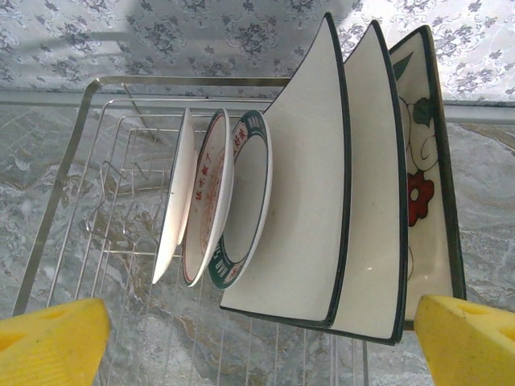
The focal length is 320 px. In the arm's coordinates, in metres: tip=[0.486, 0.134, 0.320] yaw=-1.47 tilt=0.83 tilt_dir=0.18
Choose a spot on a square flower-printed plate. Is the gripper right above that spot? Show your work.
Square flower-printed plate: at (418, 185)
Spot straight below the gripper: (277, 316)
Offset right in the picture ≈ 0.098 m
Offset up in the picture ≈ 0.079 m
Picture right, in the arm's axes = (cos(yaw), sin(yaw)) = (cos(-1.47), sin(-1.47)) = (0.101, -0.995)
Picture up, in the arm's axes = (-sin(yaw), cos(yaw)) = (0.995, 0.101)
Move = offset right × picture right + offset up × picture up = 0.098 × (0.101, -0.995) + 0.079 × (0.995, 0.101) = (0.089, -0.090) m
New position = tip + move = (0.486, 0.134) + (0.089, -0.090) = (0.575, 0.044) m
Length of the move = √(0.089² + (-0.090)²) = 0.127 m
Lined up (within 0.02 m)? 0.127 ≥ 0.02, so no
